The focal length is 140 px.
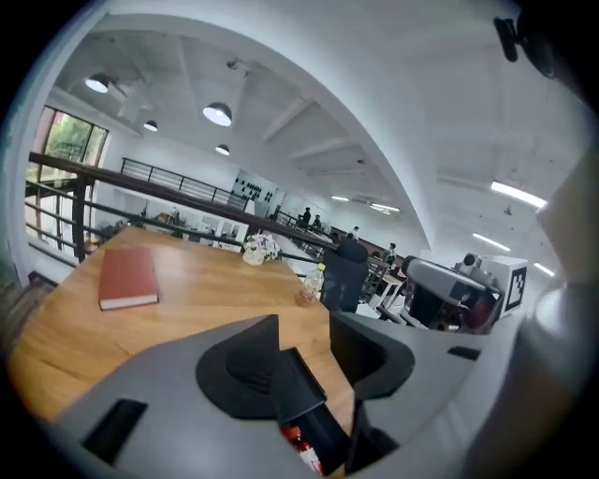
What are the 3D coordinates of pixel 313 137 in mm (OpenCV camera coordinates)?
(378, -3270, 3847)

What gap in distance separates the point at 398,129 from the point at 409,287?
230.0cm

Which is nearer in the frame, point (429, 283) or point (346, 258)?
point (429, 283)

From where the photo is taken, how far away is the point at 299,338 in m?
0.422

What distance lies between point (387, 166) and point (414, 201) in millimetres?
1124

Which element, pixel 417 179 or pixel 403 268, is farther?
pixel 417 179

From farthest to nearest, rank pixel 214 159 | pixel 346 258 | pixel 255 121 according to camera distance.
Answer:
pixel 214 159, pixel 255 121, pixel 346 258

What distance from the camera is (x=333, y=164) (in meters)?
4.629

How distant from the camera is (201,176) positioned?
15.766 ft

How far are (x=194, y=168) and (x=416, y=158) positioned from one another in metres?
7.002

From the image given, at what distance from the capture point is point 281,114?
10.559 feet

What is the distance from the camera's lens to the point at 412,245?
454.5 cm

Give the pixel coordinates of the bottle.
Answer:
(302, 452)

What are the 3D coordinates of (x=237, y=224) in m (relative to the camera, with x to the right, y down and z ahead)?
(-2.784, -0.732, 5.835)

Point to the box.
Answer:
(300, 380)

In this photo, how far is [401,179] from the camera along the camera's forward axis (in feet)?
5.440

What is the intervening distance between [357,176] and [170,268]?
18.027 feet

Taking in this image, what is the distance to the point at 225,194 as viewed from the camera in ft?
18.491

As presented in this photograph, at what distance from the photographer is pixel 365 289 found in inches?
111.76
